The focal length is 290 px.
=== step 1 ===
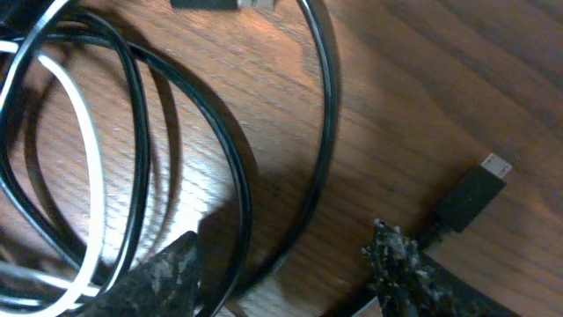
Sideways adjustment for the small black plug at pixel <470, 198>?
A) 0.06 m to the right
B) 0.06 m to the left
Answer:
A
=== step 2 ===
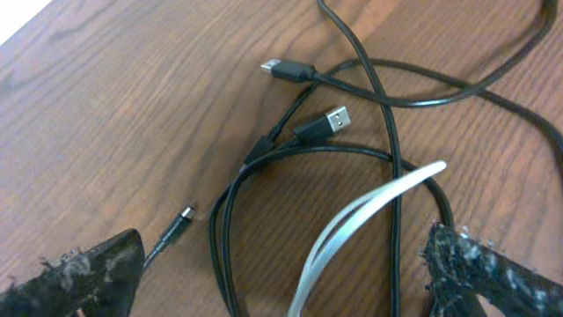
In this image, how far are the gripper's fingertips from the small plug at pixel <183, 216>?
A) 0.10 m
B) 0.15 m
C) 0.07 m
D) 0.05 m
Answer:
A
